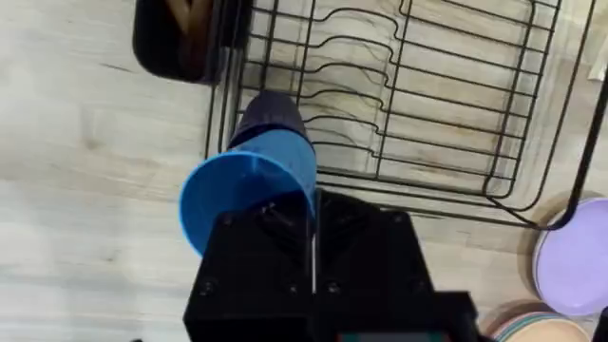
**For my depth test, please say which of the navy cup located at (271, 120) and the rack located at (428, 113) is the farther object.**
the rack

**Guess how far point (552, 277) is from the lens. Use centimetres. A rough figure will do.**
50 centimeters

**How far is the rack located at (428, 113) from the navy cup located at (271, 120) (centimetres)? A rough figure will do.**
25 centimeters

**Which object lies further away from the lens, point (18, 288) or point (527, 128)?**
point (527, 128)

